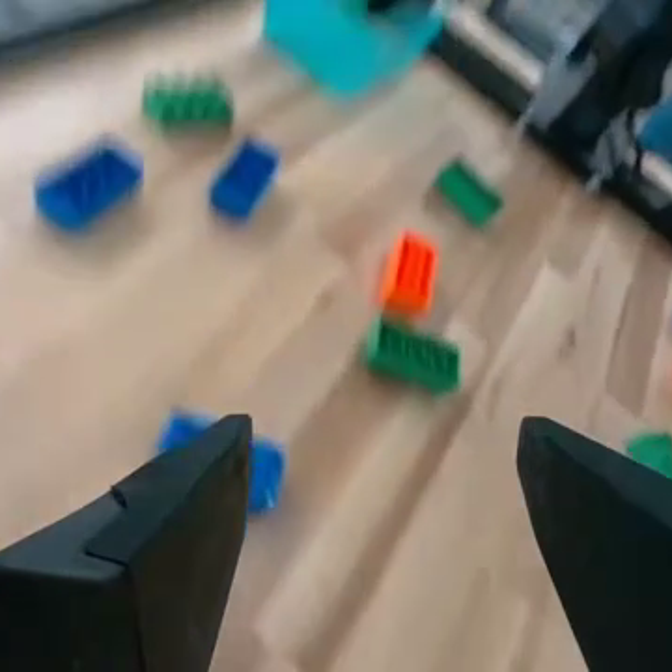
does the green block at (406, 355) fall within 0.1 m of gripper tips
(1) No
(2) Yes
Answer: 1
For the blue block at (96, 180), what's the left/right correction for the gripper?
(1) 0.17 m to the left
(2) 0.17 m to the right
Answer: 1
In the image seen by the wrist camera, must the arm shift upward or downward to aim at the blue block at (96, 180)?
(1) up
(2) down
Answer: 1
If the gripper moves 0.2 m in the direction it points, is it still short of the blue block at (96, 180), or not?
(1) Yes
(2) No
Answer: 1
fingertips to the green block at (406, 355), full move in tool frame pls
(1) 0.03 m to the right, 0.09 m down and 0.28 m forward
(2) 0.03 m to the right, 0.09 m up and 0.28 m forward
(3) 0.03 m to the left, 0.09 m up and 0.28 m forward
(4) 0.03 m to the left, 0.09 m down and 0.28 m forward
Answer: 1
